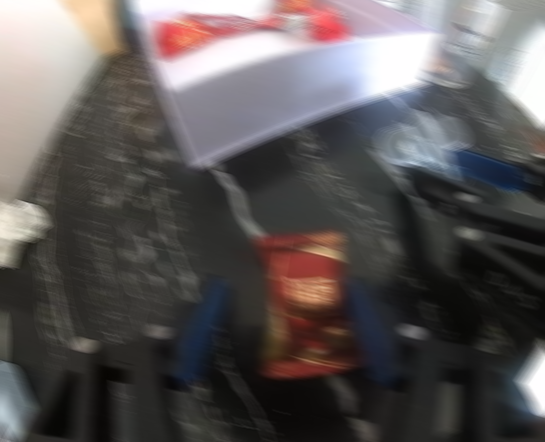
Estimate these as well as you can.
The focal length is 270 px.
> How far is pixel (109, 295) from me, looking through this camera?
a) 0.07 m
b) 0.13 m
b
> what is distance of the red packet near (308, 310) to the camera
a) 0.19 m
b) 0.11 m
b
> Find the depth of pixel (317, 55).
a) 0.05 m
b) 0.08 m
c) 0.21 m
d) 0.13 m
d
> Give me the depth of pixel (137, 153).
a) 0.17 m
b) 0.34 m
a
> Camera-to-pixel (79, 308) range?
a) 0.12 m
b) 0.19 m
a
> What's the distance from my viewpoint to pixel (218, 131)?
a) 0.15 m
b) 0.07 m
a
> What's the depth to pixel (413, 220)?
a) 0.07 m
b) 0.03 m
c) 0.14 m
c
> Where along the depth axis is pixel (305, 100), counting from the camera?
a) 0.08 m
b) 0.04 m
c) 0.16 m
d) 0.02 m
c
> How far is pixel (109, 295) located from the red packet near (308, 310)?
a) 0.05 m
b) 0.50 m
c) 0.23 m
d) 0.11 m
d
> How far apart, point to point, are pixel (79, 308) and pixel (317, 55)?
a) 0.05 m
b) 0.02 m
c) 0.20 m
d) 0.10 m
c
